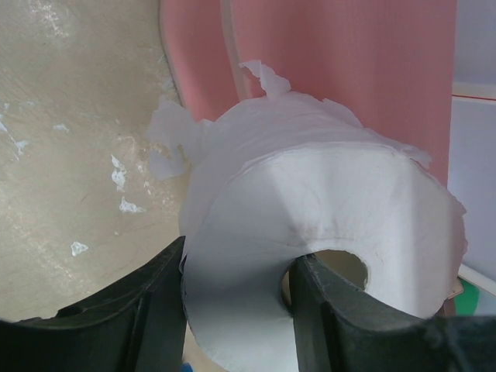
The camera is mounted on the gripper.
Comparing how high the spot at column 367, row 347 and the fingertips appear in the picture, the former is lower.
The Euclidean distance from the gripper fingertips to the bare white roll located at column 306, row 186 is 1.9in.
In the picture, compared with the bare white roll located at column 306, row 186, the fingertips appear lower.
